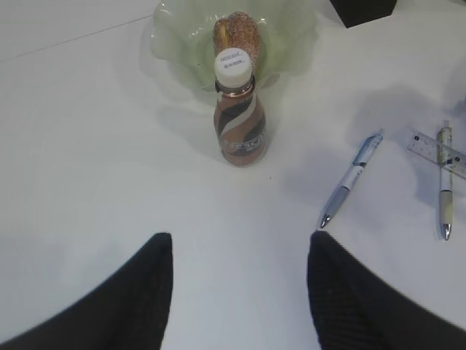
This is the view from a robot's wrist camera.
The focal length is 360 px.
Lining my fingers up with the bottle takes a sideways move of 0.1 in to the right.
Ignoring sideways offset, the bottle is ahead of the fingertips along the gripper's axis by 9.4 in.
